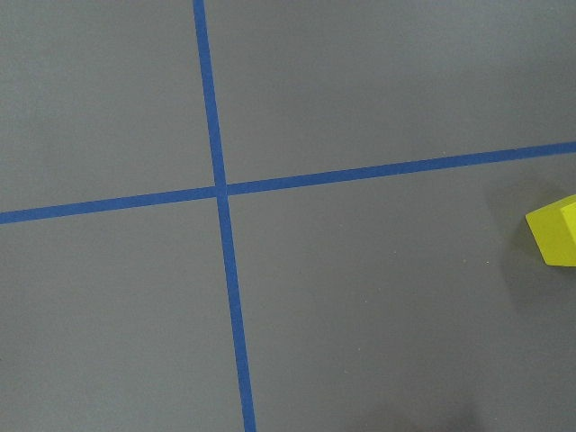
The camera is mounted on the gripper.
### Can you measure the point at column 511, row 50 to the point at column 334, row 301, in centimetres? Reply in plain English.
roughly 28.2 centimetres

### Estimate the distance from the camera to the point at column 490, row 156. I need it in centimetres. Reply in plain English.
About 37.9 centimetres from the camera.

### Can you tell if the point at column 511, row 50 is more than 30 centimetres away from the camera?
Yes.

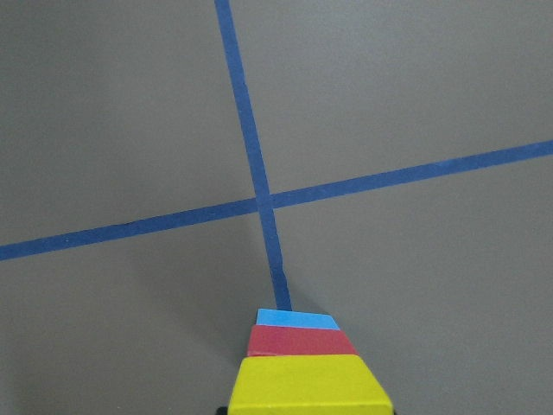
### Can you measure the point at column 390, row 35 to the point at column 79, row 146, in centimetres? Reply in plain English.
roughly 22.8 centimetres

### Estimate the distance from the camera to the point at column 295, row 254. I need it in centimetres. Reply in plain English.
About 27.4 centimetres from the camera.

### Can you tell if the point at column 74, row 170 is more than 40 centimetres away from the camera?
No.

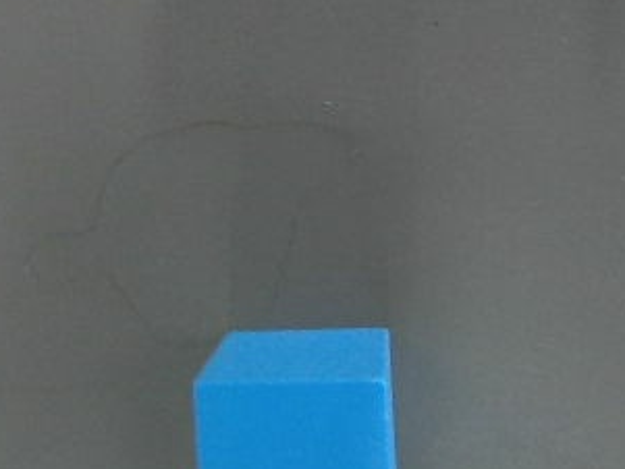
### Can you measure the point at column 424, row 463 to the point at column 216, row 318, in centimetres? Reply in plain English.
roughly 7.9 centimetres

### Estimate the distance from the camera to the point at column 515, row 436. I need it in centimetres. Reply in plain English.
About 30.2 centimetres from the camera.

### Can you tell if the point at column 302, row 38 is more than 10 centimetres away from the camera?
Yes.

